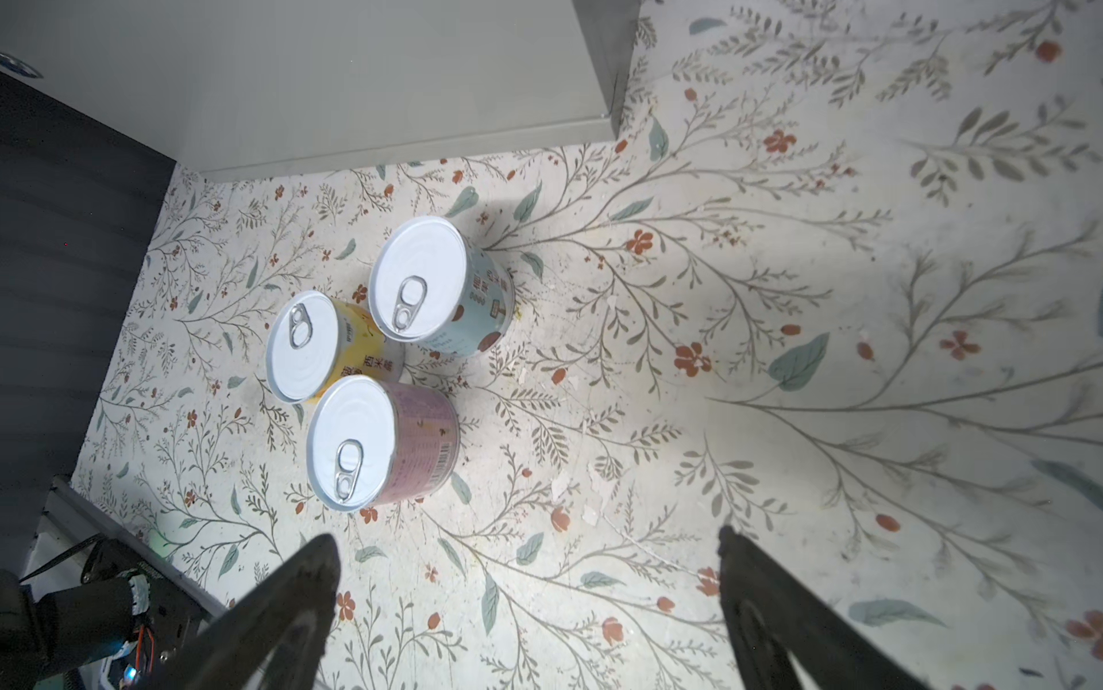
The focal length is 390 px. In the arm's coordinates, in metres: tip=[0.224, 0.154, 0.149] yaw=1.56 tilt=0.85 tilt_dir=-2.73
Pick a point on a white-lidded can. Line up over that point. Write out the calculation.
White-lidded can: at (438, 286)
Going straight down, the gripper lands at: (633, 501)
Error right in the picture ≈ -0.093 m
Error up in the picture ≈ 0.114 m
Picture right, in the arm's axes = (cos(yaw), sin(yaw)) = (cos(1.56), sin(1.56)) = (0.011, 1.000)
Picture up, in the arm's axes = (-sin(yaw), cos(yaw)) = (-1.000, 0.011)
Move = error right × picture right + error up × picture up = -0.093 × (0.011, 1.000) + 0.114 × (-1.000, 0.011) = (-0.115, -0.092) m
Target = tip + move = (0.224, 0.154) + (-0.115, -0.092) = (0.109, 0.062) m
Distance to move = √((-0.115)² + (-0.092)²) = 0.147 m
Already lined up (within 0.02 m)? 0.147 ≥ 0.02, so no
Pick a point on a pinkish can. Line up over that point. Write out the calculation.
Pinkish can: at (385, 429)
Going straight down, the gripper lands at: (633, 501)
Error right in the picture ≈ -0.126 m
Error up in the picture ≈ 0.038 m
Picture right, in the arm's axes = (cos(yaw), sin(yaw)) = (cos(1.56), sin(1.56)) = (0.011, 1.000)
Picture up, in the arm's axes = (-sin(yaw), cos(yaw)) = (-1.000, 0.011)
Move = error right × picture right + error up × picture up = -0.126 × (0.011, 1.000) + 0.038 × (-1.000, 0.011) = (-0.039, -0.126) m
Target = tip + move = (0.224, 0.154) + (-0.039, -0.126) = (0.185, 0.028) m
Distance to move = √((-0.039)² + (-0.126)²) = 0.132 m
Already lined up (within 0.02 m)? 0.132 ≥ 0.02, so no
